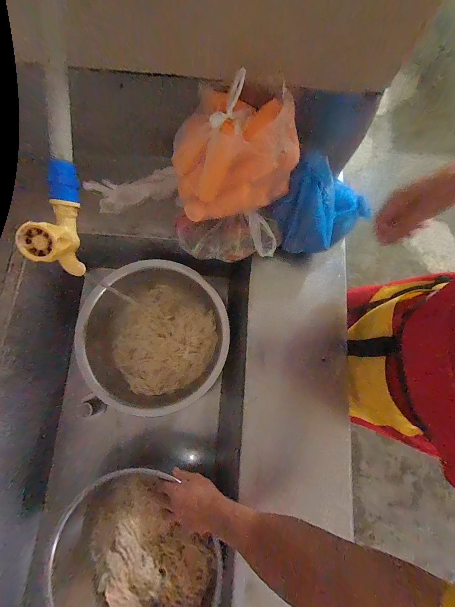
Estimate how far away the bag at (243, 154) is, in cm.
39.1
